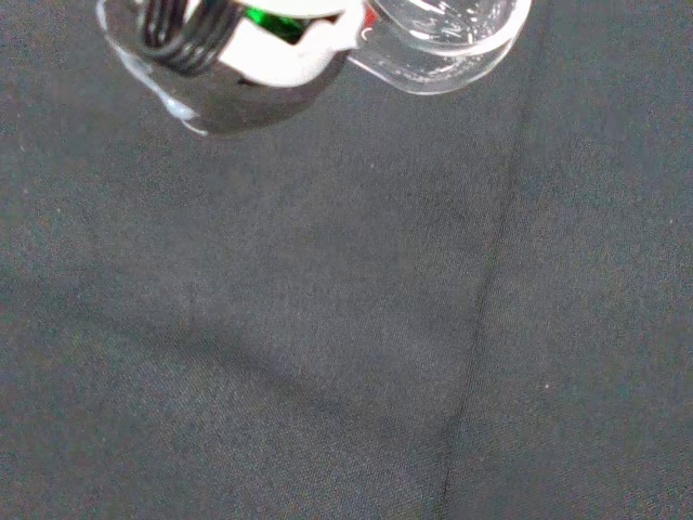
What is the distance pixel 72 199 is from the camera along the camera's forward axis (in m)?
0.20

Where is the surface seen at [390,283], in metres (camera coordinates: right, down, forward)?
(0.013, 0.007, 0.212)

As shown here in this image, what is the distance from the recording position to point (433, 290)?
0.702 ft

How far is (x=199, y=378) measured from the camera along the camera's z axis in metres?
0.19

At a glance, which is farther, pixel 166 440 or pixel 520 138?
pixel 520 138

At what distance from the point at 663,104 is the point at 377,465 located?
0.611 feet

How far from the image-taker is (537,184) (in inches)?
9.42

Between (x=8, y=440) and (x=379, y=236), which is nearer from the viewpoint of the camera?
(x=8, y=440)

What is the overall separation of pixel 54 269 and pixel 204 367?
5.2cm

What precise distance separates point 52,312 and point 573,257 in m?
0.17

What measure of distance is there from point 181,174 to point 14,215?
5.0cm

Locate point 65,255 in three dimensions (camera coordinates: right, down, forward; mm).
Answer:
(-83, -2, 196)

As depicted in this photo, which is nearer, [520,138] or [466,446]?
[466,446]

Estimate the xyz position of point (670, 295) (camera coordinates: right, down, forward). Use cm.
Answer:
(11.1, 1.2, 23.1)

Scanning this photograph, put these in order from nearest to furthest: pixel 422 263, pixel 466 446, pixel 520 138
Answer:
1. pixel 466 446
2. pixel 422 263
3. pixel 520 138

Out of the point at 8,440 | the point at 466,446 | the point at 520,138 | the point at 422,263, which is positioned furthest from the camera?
the point at 520,138

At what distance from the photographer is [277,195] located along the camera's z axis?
0.22 metres

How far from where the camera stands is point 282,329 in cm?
19.9

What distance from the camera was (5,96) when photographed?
0.699 feet

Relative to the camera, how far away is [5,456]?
17.1cm

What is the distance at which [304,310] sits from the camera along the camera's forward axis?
0.665 ft

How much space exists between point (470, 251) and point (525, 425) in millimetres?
58

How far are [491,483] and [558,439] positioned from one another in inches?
1.04
